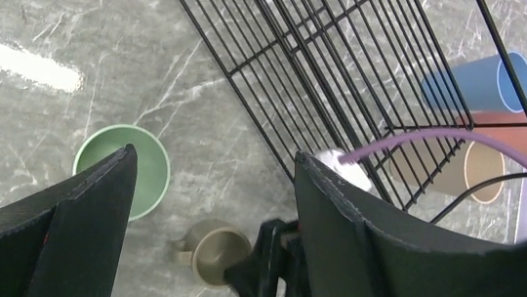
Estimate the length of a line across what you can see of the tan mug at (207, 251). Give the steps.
Physical span ≈ 5.9 cm
Edges: (192, 270), (229, 224)
Span in the image = √((229 - 192)² + (270 - 224)²) = 59 px
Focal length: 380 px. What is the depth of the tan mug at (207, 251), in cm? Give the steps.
Depth = focal length · physical span / span in the image = 380 · 5.9 / 59 = 38.0 cm
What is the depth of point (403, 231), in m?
0.074
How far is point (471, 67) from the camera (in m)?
0.559
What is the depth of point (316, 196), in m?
0.109
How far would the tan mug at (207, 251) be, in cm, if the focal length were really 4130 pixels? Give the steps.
Depth = focal length · physical span / span in the image = 4130 · 5.9 / 59 = 413.0 cm
